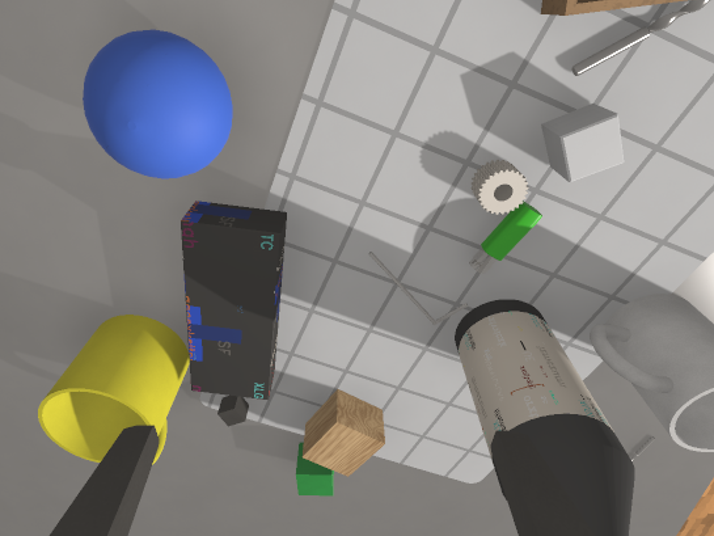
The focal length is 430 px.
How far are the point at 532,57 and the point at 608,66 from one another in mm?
43

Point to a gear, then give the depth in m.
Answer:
(505, 193), 0.278 m

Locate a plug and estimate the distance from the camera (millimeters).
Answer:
(505, 236), 291 millimeters

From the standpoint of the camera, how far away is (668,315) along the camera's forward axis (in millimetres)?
317

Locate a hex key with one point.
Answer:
(412, 298)

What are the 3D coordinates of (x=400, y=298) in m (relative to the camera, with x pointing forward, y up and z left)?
(0.335, -0.023, -0.032)

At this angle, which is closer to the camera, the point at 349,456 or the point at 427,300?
the point at 427,300

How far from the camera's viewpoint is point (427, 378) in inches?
15.00

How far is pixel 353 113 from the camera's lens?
259 millimetres

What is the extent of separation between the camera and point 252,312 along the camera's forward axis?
298 mm

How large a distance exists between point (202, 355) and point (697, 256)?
1.185 ft

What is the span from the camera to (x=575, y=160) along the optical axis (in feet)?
0.818

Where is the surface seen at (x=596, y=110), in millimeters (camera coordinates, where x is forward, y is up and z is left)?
(250, 88, -133)

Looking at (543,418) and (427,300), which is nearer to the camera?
(543,418)

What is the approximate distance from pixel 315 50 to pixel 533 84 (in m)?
0.128

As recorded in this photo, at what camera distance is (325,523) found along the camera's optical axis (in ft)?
1.674

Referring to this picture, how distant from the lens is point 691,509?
488 mm

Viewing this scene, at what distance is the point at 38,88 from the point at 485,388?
34.0 centimetres

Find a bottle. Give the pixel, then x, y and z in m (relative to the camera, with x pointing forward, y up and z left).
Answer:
[553,417], at (0.247, -0.081, -0.106)

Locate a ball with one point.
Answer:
(157, 104)

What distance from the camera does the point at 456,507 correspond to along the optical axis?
19.31 inches

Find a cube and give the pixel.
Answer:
(583,142)
